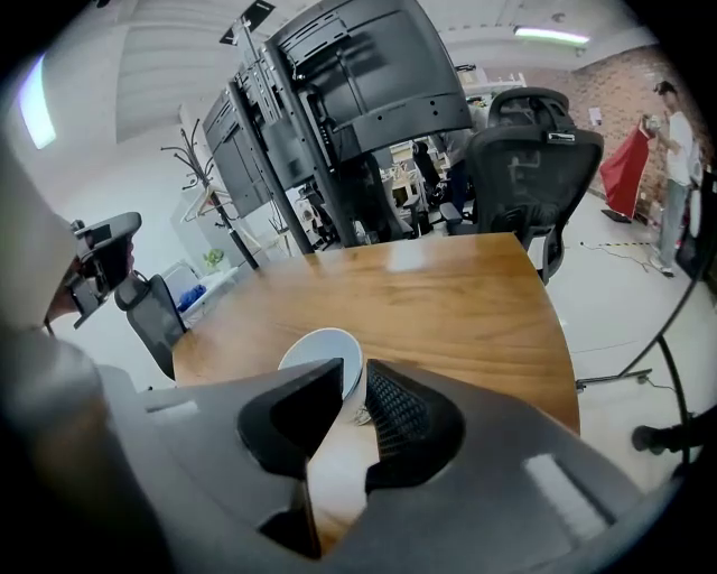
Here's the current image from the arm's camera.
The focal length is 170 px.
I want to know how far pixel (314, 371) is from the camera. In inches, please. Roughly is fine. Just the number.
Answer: 3
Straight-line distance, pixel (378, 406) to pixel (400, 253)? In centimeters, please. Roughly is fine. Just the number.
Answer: 33
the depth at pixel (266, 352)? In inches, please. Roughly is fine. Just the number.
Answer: 11
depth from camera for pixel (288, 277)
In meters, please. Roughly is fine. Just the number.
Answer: 0.52
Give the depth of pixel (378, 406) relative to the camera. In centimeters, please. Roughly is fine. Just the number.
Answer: 9
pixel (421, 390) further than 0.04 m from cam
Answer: Yes.
